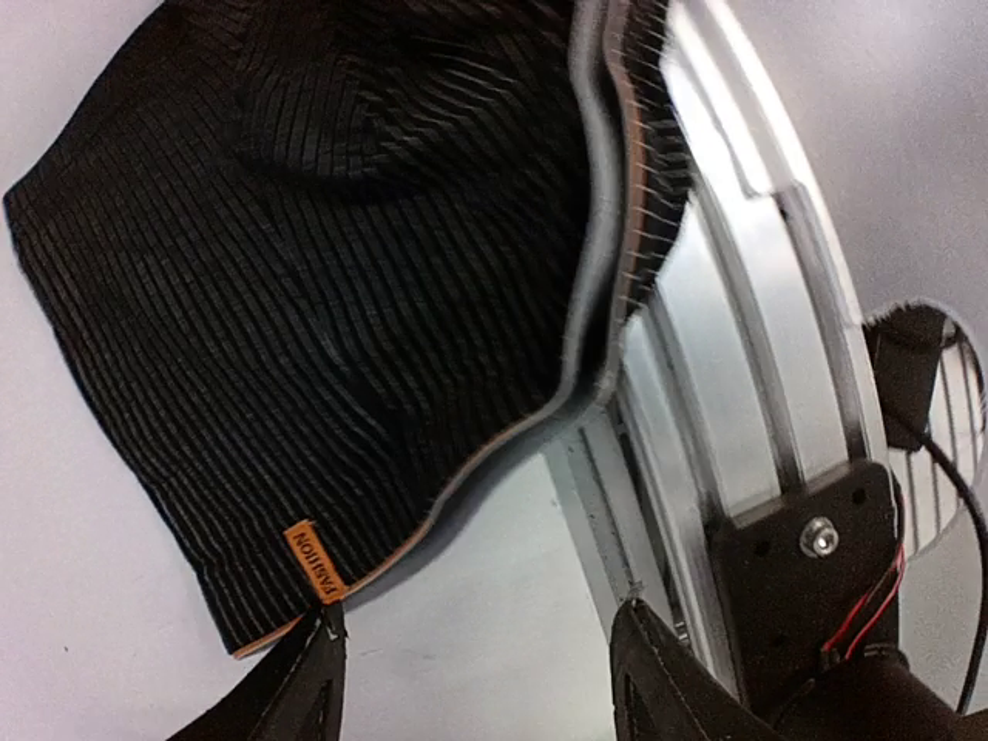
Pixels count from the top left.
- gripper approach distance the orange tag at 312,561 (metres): 0.056
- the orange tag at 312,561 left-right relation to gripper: left
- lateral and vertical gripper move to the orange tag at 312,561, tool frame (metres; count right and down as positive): [-0.056, 0.042]
